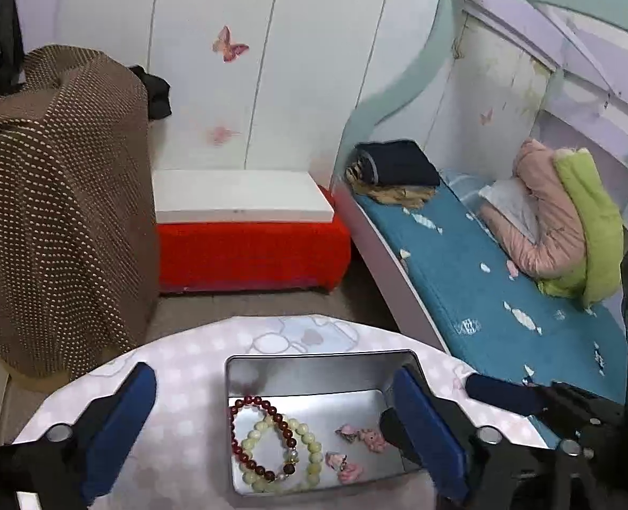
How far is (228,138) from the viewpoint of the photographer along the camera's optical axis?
1.157 m

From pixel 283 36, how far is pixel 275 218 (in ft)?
2.177

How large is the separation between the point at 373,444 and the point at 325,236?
0.931m

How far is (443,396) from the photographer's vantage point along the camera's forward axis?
0.948 feet

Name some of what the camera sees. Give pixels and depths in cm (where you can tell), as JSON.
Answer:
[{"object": "round table", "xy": [177, 467], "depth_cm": 18.6}, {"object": "red bench", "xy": [253, 249], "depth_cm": 108.0}, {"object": "metal tin", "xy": [317, 361], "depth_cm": 22.1}, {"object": "pale green bead bracelet", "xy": [311, 446]}, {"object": "blue sheet", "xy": [487, 285], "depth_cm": 96.4}, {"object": "dark red bead bracelet", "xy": [239, 442]}]

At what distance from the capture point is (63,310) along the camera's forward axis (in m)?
0.449

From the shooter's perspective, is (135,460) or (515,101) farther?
(515,101)

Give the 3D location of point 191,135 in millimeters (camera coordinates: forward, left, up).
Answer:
(1102, 444, 455)

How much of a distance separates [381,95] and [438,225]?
0.558 metres

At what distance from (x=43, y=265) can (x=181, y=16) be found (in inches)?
35.93

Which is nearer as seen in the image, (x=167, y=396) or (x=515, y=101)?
(x=167, y=396)

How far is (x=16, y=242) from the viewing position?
373 millimetres

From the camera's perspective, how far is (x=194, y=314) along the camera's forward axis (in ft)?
3.644

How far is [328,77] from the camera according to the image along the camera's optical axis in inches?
43.67

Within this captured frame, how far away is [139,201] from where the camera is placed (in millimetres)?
737

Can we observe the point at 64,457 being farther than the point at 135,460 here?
No

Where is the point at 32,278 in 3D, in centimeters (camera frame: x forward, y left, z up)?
(41.4, 49.0, -3.3)

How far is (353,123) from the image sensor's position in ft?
4.066
